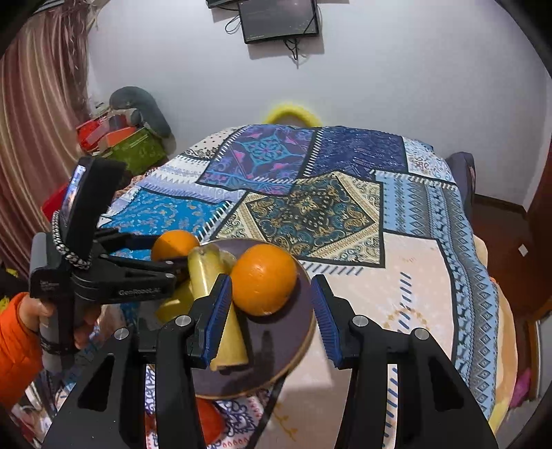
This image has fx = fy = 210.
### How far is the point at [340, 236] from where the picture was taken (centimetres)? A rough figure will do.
Around 28 cm

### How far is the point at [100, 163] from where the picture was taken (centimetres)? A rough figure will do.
Around 10 cm

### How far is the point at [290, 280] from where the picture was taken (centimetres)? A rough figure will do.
Around 18 cm

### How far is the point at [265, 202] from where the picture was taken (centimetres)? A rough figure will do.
Around 36 cm

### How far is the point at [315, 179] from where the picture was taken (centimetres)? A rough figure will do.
Around 36 cm

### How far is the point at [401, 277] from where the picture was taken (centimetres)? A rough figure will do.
Around 21 cm

